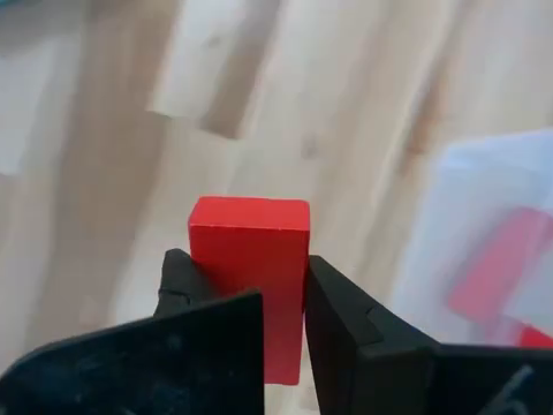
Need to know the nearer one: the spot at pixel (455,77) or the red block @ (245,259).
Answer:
the red block @ (245,259)
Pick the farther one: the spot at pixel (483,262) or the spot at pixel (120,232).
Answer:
the spot at pixel (483,262)
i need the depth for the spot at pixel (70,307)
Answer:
about 17.9cm
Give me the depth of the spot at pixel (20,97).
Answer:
about 15.7cm
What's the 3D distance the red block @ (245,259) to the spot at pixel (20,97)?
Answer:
about 13.5cm
